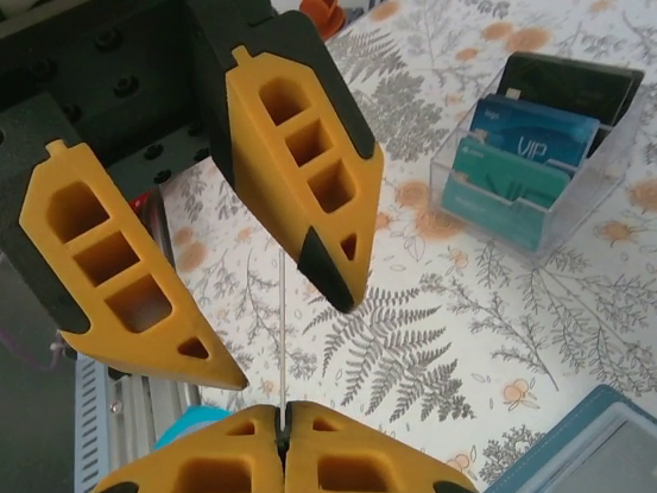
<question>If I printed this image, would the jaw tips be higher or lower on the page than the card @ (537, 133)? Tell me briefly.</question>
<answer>In the image, the jaw tips appear lower than the card @ (537, 133).</answer>
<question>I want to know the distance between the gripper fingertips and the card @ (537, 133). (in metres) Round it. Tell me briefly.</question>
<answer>Straight-line range from the fingertips to the card @ (537, 133): 0.32 m.</answer>
